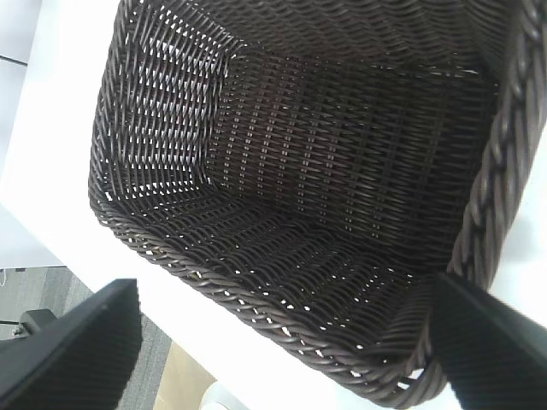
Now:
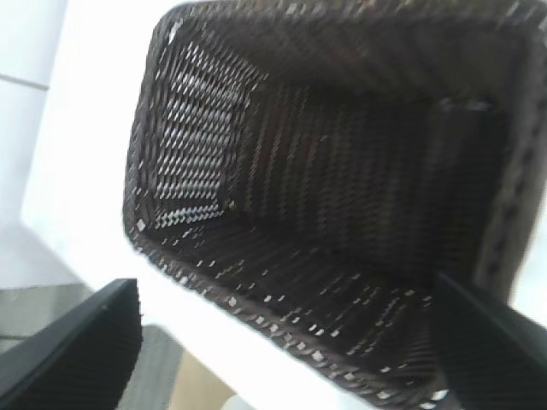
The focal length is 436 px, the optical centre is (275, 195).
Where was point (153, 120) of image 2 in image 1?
[122, 85]
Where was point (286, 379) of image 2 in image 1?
[263, 362]
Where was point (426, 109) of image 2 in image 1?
[412, 76]
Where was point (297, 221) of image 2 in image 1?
[275, 197]
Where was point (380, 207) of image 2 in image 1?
[361, 180]
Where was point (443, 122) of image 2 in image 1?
[428, 90]
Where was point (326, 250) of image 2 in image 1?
[304, 226]
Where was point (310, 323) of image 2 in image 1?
[282, 297]
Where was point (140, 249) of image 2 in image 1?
[107, 220]
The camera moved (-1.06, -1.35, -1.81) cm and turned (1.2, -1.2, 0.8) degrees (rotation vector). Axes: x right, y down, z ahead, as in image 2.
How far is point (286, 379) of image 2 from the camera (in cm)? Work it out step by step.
In image 1: (263, 362)
Lens distortion: small
With the camera's turn undone = (263, 362) rotated by (-1.2, 1.2, -0.8) degrees = (274, 373)
Parallax in x = 274 - 286 = -12 px
Pixels from centre = 274 - 275 = -1 px
Depth = (focal length × move right - pixels from centre × move ahead) / parallax = (436 × (-1.06) - (-1) × (-1.81)) / (-12) = (-462.16 - 1.81) / (-12) = -463.97 / (-12) = 38.7 cm
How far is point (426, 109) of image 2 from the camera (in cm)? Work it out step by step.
In image 1: (412, 76)
Lens distortion: small
With the camera's turn undone = (412, 76) rotated by (-1.2, 1.2, -0.8) degrees = (420, 83)
Parallax in y = 83 - 109 = -26 px
Pixels from centre = 83 - 195 = -112 px
Depth = (focal length × move down - pixels from centre × move ahead) / parallax = (436 × (-1.35) - (-112) × (-1.81)) / (-26) = (-588.6 - 202.72) / (-26) = -791.32 / (-26) = 30.4 cm
